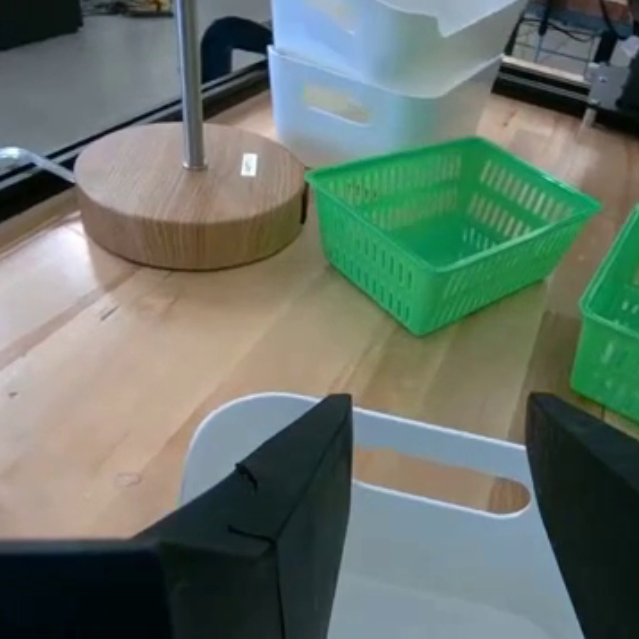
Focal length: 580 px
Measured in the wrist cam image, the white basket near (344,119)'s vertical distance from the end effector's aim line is 50 mm up.
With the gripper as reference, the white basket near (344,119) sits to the left.
